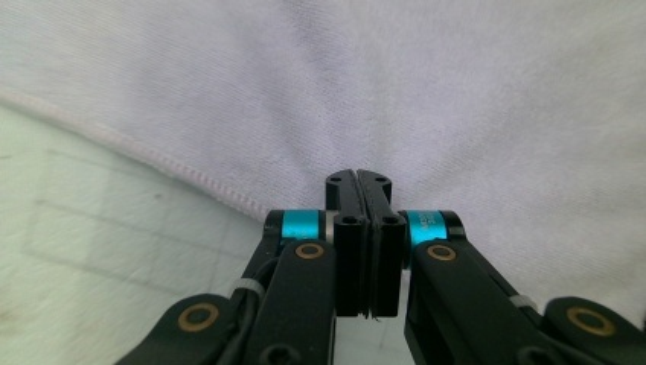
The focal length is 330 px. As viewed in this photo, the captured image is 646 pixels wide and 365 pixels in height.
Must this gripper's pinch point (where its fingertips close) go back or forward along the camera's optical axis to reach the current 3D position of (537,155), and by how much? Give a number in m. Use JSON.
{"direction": "forward", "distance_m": 0.020}

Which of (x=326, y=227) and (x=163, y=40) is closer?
(x=326, y=227)

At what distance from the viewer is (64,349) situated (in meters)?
0.13

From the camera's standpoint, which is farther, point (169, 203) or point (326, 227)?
point (169, 203)

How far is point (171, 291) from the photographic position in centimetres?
12.9

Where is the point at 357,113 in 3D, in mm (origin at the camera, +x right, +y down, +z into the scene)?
(13, -27, 130)

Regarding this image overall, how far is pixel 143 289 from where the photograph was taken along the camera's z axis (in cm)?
12.8

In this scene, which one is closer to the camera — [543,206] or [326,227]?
[326,227]

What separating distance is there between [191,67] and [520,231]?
14.6 centimetres

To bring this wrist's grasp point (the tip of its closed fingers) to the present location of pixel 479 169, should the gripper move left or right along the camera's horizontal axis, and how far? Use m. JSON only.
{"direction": "right", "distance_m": 0.053}

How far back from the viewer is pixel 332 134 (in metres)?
0.13

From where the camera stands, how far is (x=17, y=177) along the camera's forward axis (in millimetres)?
125

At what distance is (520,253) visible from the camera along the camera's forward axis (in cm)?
13.4

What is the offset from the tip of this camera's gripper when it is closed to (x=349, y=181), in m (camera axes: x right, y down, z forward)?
(-0.002, -0.008, -0.013)

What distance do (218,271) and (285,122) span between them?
6.4 cm

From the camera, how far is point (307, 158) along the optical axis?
0.425 feet

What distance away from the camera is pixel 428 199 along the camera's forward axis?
13.2cm

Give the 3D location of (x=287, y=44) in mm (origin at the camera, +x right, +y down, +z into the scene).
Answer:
(-14, -54, 128)

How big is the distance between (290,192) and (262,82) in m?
0.04

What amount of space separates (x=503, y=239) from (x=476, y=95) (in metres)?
0.06

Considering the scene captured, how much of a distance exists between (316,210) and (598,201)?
12.3 cm

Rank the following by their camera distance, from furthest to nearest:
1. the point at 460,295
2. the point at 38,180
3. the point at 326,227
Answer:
the point at 38,180, the point at 326,227, the point at 460,295

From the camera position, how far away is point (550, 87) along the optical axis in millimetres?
133

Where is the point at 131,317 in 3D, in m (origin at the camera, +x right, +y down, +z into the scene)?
(-0.075, 0.053, 0.129)

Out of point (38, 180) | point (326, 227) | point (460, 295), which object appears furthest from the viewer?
point (38, 180)

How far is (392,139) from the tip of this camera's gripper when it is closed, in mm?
35

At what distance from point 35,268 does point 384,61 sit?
0.16 metres
